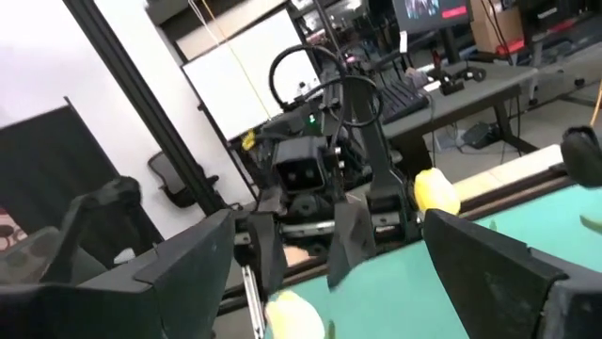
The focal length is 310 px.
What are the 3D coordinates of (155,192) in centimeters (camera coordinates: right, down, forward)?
(-160.9, 24.4, 322.8)

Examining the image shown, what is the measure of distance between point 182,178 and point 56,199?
1995 mm

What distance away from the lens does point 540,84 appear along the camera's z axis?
2933mm

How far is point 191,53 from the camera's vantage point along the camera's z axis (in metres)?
3.392

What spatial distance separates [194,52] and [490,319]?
3.803m

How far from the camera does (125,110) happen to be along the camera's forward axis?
289.8 cm

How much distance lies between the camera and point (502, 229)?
0.576 metres

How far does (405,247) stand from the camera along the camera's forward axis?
65.6 cm

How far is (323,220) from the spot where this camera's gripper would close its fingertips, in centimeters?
18.0

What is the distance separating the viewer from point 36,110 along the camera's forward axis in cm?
226.0

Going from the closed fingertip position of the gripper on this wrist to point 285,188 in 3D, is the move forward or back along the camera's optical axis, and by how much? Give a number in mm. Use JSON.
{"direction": "forward", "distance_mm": 186}

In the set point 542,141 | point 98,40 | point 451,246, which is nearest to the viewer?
point 451,246

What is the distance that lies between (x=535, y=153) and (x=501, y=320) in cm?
84.7

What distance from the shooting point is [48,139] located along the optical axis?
2.104 meters

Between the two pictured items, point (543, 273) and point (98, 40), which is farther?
point (98, 40)

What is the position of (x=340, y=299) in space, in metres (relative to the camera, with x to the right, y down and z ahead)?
(0.069, 0.262, 0.611)

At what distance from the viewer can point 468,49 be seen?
2248 mm

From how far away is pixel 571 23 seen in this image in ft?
5.871

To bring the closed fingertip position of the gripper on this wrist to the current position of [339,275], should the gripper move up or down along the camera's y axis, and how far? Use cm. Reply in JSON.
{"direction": "down", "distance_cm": 6.5}

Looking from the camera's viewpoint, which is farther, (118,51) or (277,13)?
(277,13)

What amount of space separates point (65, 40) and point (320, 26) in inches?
91.96

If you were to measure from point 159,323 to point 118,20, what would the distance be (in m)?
3.674

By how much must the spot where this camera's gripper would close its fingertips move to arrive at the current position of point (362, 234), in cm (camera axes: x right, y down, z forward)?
(3.9, 3.9, 16.3)

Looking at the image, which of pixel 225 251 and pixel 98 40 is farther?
pixel 98 40

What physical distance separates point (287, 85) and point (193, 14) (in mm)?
1312

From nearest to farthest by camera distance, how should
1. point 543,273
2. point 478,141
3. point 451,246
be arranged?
point 543,273
point 451,246
point 478,141

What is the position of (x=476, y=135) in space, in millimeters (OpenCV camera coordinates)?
(1436, -291, 2564)
